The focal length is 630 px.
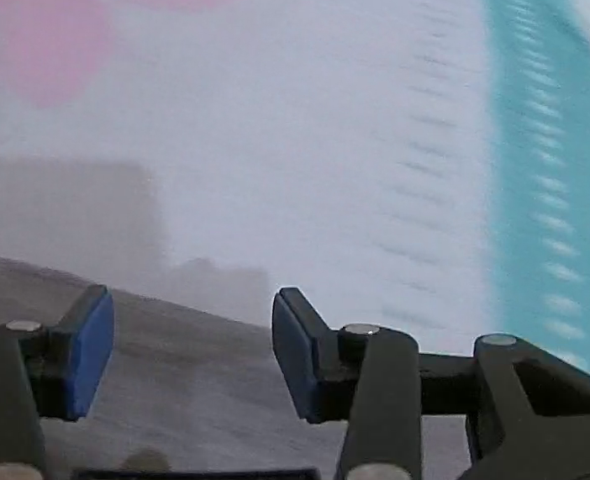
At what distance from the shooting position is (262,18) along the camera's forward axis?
14.85 inches

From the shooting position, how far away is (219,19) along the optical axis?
1.202 feet

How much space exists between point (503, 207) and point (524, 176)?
33 millimetres

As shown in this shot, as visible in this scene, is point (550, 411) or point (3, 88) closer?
point (550, 411)

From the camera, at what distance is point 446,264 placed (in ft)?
0.909

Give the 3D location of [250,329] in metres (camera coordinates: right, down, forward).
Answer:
(-0.016, 0.034, 0.233)

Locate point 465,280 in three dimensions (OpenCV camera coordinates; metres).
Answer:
(0.076, 0.019, 0.273)

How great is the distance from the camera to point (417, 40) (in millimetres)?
396

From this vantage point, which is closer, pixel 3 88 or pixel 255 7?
pixel 3 88

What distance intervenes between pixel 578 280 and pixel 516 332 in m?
0.053

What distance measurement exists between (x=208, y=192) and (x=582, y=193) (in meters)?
0.207

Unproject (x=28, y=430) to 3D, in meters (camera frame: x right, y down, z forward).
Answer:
(-0.029, 0.023, 0.065)

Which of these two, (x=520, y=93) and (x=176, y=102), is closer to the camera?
(x=176, y=102)

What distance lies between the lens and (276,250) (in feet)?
0.861

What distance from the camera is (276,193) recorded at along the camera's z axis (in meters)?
0.283

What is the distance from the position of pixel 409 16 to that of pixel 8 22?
0.269 meters

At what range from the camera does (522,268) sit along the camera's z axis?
0.283 meters

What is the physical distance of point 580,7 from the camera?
49.0 centimetres

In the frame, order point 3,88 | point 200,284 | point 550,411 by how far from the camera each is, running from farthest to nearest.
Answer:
point 3,88 > point 200,284 > point 550,411

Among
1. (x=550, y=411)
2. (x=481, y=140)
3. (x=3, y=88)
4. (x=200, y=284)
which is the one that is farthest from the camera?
(x=481, y=140)

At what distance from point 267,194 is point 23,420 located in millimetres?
220

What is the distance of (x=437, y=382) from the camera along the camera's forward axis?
9.1cm

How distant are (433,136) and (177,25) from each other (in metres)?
0.164
